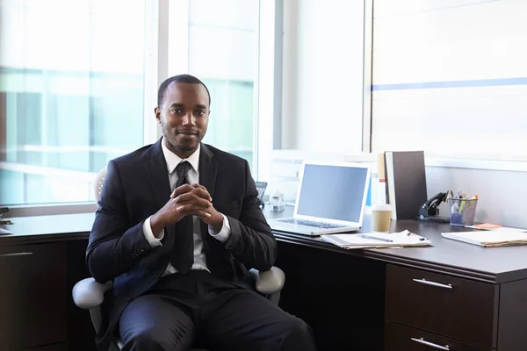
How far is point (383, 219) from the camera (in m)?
2.65
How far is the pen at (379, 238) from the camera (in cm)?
246.2
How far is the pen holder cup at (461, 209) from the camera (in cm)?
284.8
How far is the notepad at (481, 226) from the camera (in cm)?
278.9
